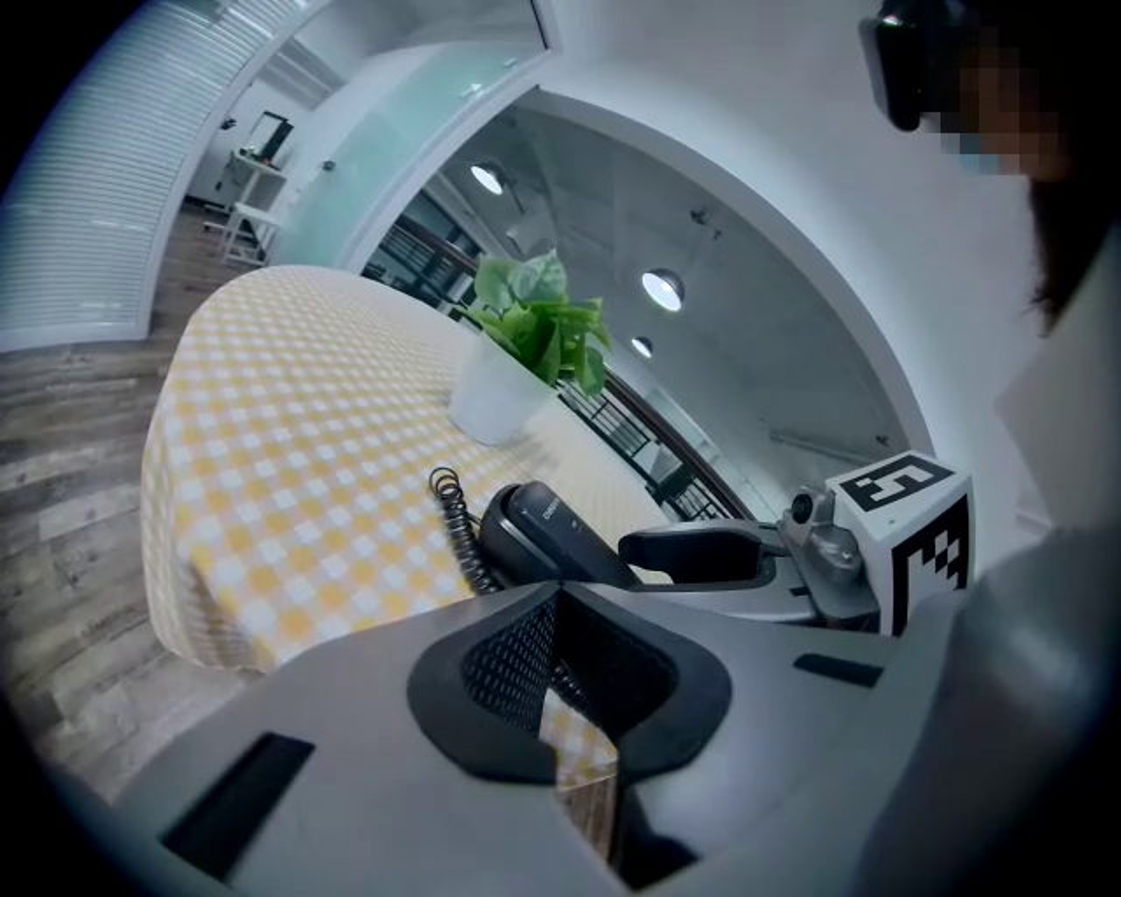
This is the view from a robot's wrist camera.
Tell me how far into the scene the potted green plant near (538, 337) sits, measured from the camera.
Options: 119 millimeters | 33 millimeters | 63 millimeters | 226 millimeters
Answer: 226 millimeters
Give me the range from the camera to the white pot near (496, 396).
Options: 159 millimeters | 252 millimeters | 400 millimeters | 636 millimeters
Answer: 252 millimeters
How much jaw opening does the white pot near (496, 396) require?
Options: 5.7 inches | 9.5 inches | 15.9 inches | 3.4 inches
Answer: 3.4 inches
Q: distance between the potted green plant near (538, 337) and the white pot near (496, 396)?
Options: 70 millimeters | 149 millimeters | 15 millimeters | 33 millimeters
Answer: 70 millimeters
